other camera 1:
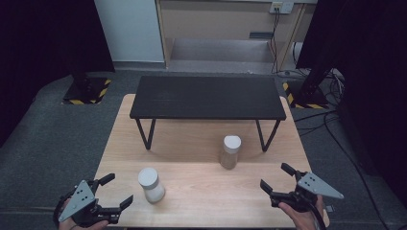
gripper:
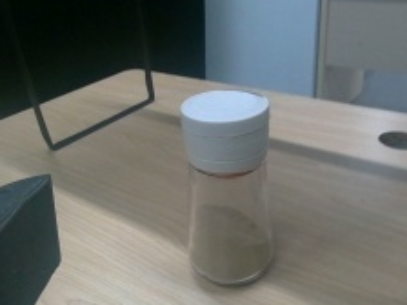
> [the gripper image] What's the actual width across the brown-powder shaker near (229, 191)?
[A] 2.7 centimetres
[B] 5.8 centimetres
B
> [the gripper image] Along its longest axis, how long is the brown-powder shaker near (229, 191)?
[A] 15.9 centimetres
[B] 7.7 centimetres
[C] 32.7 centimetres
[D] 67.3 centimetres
A
